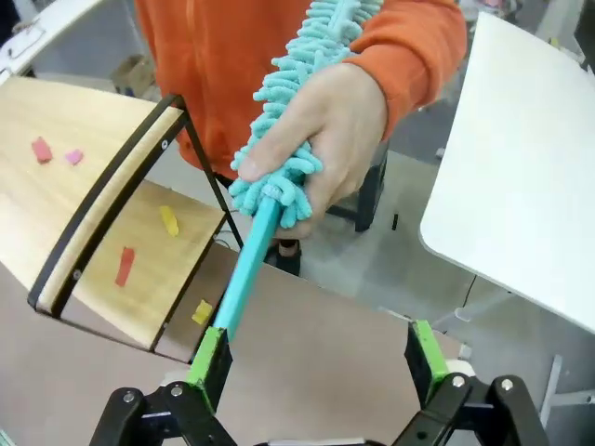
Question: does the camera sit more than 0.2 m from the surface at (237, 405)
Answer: Yes.

